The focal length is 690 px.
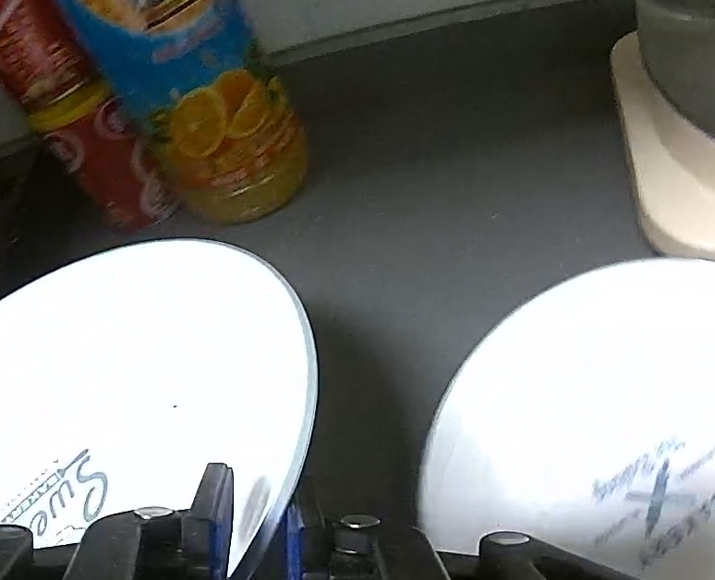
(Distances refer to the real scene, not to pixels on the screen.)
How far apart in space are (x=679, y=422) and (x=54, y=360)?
21.8 cm

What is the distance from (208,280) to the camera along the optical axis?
18.2 cm

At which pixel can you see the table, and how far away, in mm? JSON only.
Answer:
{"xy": [473, 173], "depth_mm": 345}

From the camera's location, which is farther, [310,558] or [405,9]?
[405,9]

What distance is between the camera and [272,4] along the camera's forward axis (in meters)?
0.364

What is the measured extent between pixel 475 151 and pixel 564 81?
75 mm

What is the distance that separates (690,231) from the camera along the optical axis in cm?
25.9

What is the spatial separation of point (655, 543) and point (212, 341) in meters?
0.162

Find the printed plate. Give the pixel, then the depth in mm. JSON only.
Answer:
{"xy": [94, 376], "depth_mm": 198}

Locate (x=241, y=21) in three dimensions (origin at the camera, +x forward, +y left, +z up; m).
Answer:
(0.303, 0.051, 0.126)

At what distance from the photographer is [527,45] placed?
14.40 inches

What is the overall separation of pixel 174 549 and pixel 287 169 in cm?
28.3

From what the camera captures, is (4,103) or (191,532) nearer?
(191,532)

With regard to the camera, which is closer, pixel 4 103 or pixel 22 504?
pixel 22 504

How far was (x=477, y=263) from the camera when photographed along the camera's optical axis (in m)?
0.310

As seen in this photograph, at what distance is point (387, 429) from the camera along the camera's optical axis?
0.892 feet

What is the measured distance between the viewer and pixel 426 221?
1.100 feet

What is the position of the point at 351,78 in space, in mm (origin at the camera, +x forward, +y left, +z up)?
(384, 1, 122)

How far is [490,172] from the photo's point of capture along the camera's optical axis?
343 millimetres
